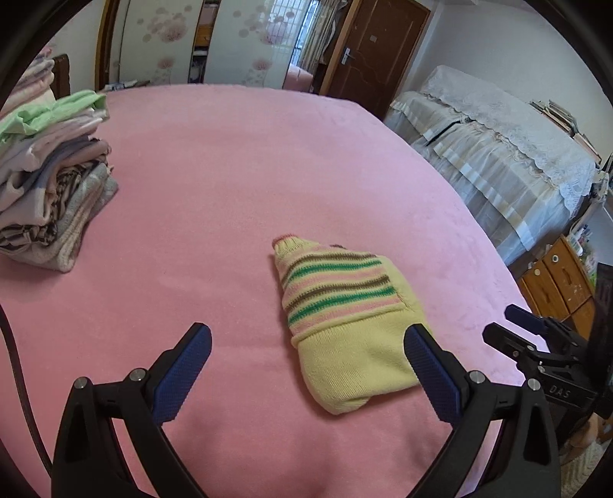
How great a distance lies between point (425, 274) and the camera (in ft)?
1.222

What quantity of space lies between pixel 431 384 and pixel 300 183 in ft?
1.414

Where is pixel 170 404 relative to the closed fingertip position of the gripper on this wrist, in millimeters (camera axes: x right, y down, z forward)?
(-48, 17, -68)

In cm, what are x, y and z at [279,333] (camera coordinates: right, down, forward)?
(-2.8, 8.0, 24.7)

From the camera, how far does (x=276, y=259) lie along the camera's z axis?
0.919 ft

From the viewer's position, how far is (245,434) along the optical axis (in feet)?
0.557

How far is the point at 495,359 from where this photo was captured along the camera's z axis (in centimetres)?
29.5

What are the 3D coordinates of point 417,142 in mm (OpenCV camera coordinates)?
(758, -795, 1323)

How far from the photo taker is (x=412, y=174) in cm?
65.6

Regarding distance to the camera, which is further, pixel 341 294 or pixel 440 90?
pixel 440 90

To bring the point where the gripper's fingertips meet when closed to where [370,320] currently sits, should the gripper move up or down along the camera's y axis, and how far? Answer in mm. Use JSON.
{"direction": "down", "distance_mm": 24}

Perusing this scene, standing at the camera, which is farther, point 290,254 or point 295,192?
point 295,192

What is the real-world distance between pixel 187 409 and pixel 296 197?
36.5 centimetres

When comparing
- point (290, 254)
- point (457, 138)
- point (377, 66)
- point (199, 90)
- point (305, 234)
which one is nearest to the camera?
point (290, 254)

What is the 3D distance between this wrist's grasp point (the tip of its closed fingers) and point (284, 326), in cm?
13.1

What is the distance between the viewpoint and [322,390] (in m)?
0.191

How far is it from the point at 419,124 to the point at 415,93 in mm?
387

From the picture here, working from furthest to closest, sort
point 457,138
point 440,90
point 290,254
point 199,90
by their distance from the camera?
1. point 440,90
2. point 457,138
3. point 199,90
4. point 290,254

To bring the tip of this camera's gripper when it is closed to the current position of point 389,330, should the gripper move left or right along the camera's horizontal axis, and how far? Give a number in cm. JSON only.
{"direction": "right", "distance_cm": 8.4}

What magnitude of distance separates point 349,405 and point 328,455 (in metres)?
0.062

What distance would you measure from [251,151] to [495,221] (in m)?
1.171

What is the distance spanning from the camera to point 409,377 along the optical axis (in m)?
0.202

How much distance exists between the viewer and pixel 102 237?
0.264 meters

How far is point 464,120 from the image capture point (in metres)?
1.037

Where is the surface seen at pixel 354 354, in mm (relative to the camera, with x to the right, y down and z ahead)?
(45, 85, 199)

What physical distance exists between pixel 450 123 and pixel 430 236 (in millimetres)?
1220

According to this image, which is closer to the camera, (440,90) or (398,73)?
(440,90)
